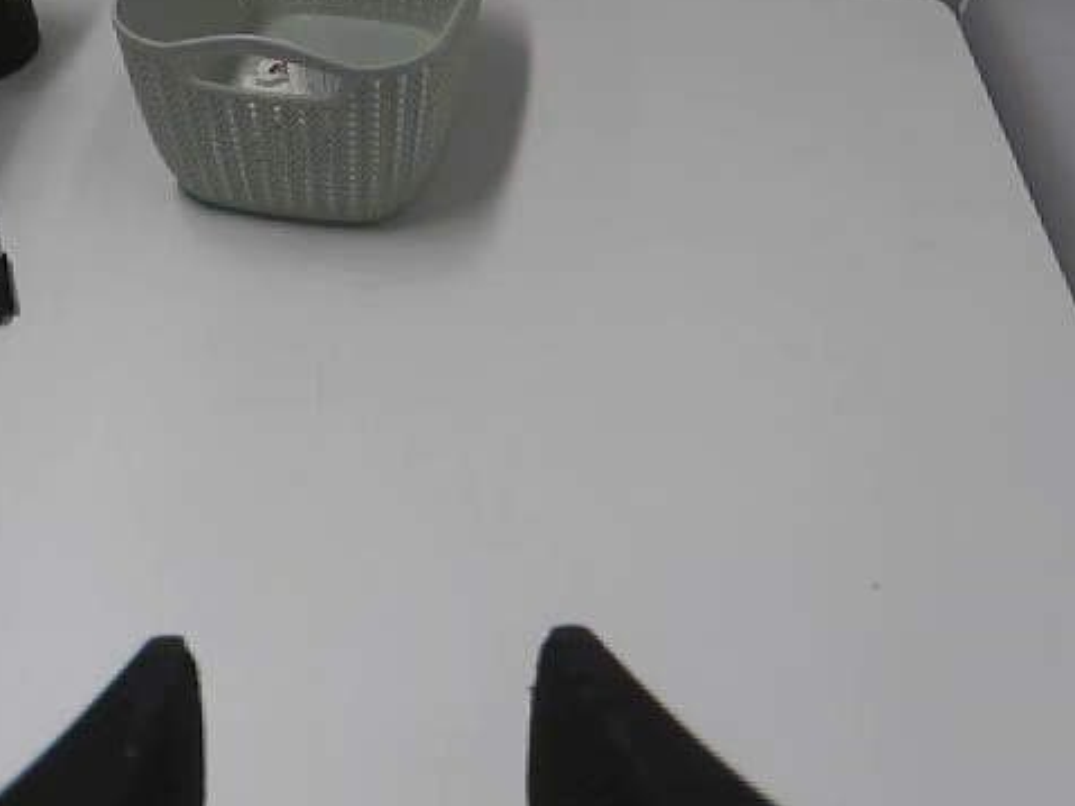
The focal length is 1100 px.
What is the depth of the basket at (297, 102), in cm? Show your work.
Actual span ~ 13.8 cm
Opposite edges: (140, 103), (456, 103)
Span in the image = 456 - 140 = 316 px
Depth = focal length * actual span / span in the image = 1100 * 13.8 / 316 = 48.0 cm
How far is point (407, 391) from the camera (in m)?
0.45
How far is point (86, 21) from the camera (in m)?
0.62
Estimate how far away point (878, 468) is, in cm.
42.3
